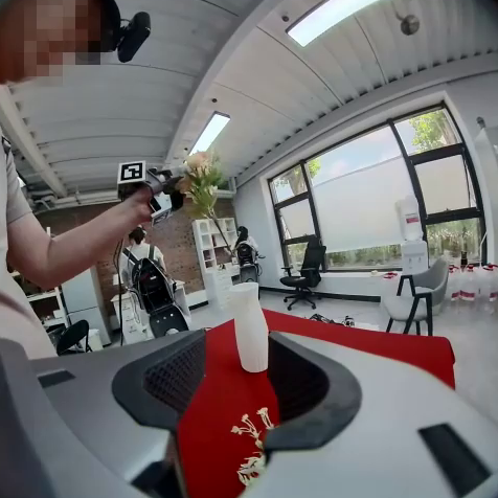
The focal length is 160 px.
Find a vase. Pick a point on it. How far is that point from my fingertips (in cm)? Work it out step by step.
Where the fingertips would meet: pixel (228, 330), depth ≈ 10.7 cm
Vase: pixel (248, 329), depth ≈ 37.0 cm
Ahead = object depth - fingertip depth = 37.0 - 10.7 = 26.3 cm
Right of the fingertips ≈ 3.1 cm
Down from the fingertips ≈ 12.6 cm
Distance = √(ahead² + right² + down²) = √(26.3² + 3.1² + 12.6²) = 29.3 cm
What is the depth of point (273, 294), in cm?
342.0
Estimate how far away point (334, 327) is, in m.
0.487
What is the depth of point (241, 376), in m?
0.370
